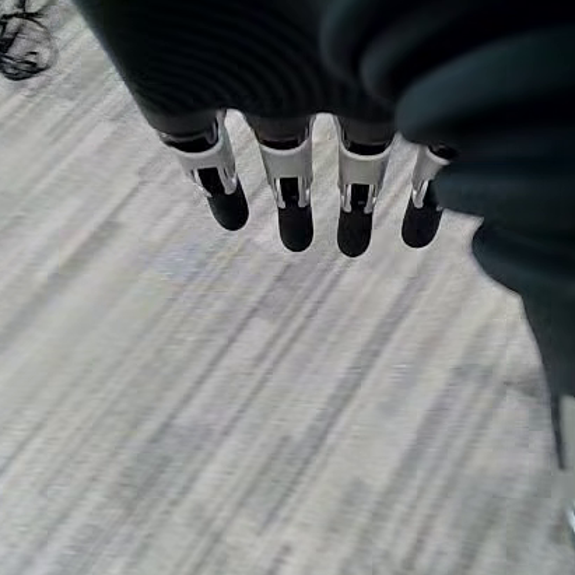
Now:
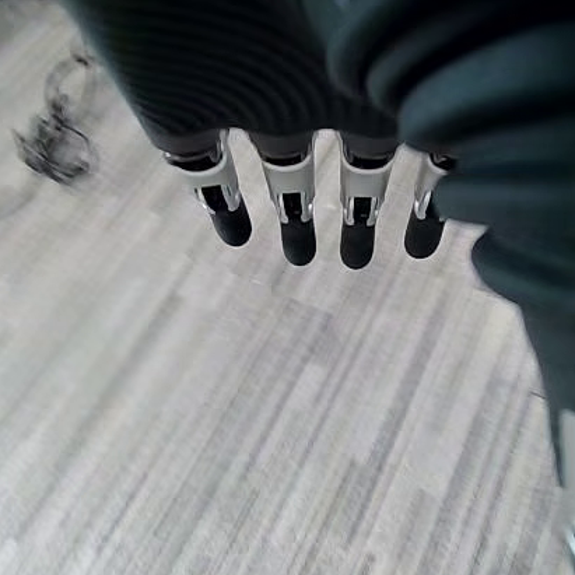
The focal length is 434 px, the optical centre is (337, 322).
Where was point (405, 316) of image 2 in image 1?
[374, 277]
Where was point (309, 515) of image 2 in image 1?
[225, 492]
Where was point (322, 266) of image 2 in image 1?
hidden
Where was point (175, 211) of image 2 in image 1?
[130, 122]
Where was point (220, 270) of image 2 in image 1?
[170, 197]
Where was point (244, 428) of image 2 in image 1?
[166, 382]
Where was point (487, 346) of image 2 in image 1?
[465, 322]
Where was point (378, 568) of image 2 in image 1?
[293, 561]
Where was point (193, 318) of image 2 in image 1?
[129, 248]
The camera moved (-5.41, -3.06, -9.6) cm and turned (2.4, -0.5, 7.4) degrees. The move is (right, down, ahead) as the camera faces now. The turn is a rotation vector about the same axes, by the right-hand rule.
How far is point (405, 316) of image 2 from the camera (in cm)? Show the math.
Same point in image 1: (374, 277)
Lens distortion: small
With the camera's turn undone = (374, 277) rotated by (-2.4, 0.5, -7.4) degrees = (373, 291)
Shift in x = 373 - 405 = -32 px
Pixels from centre = 373 - 337 = 36 px
Depth = (focal length * move right - pixels from centre * move ahead) / shift = (434 * (-5.41) - 36 * (-9.6)) / (-32) = (-2347.94 - (-345.6)) / (-32) = -2002.34 / (-32) = 62.6 cm
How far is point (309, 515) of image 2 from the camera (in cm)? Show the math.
Same point in image 1: (225, 492)
Lens distortion: small
With the camera's turn undone = (225, 492) rotated by (-2.4, 0.5, -7.4) degrees = (251, 526)
Shift in x = 251 - 309 = -58 px
Pixels from centre = 251 - 337 = -86 px
Depth = (focal length * move right - pixels from centre * move ahead) / shift = (434 * (-5.41) - (-86) * (-9.6)) / (-58) = (-2347.94 - 825.6) / (-58) = -3173.54 / (-58) = 54.7 cm
